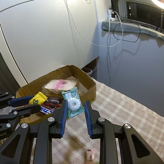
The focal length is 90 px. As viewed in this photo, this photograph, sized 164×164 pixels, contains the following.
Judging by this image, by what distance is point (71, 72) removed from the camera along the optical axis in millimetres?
378

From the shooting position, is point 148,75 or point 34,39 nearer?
point 34,39

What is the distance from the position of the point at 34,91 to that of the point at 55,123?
29.9cm

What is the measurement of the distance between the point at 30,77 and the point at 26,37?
0.196 meters

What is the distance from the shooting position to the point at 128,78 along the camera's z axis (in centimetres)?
67.2

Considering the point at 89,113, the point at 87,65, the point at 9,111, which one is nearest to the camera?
the point at 89,113

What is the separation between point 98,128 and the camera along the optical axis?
0.234ft

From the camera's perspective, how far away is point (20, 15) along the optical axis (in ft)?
0.675

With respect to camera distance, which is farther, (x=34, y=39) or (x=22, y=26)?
(x=34, y=39)

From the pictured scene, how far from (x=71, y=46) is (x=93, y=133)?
0.509m

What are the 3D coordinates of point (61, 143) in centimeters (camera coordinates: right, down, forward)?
(-5.1, 16.8, 19.0)

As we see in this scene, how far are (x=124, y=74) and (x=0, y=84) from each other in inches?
35.98

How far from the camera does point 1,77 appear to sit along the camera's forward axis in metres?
0.343

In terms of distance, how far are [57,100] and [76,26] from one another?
441mm

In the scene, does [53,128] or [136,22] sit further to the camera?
[136,22]

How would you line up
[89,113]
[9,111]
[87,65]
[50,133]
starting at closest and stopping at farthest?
1. [50,133]
2. [89,113]
3. [9,111]
4. [87,65]

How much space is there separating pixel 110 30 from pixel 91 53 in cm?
23.8

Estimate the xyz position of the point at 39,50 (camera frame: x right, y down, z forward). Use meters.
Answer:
(-0.199, -0.147, 0.358)

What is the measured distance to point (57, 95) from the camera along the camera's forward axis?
10.12 inches

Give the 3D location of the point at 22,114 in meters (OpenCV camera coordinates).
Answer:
(-0.092, 0.052, 0.108)

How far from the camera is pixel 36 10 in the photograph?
24.6 centimetres

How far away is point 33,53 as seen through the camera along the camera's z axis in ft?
1.112

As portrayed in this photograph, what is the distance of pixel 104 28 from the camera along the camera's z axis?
54.7 cm
